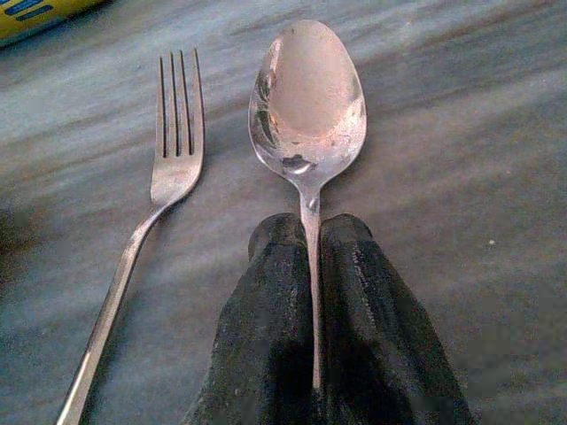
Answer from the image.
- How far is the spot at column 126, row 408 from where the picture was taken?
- about 9.0 centimetres
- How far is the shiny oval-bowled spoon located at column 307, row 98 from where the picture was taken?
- about 12.3 centimetres
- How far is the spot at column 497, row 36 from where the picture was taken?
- about 12.8 centimetres
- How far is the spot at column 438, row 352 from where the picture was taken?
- about 6.5 centimetres
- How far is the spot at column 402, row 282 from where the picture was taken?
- about 8.0 centimetres
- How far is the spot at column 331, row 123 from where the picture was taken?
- about 12.3 centimetres
